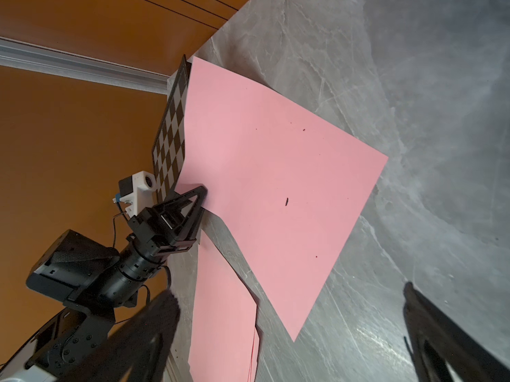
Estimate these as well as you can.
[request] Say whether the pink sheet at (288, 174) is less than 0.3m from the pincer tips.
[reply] Yes
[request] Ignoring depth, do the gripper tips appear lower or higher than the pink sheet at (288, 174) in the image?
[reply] Lower
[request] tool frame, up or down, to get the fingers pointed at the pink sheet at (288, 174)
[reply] Down
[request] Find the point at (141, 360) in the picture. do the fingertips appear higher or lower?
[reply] Higher
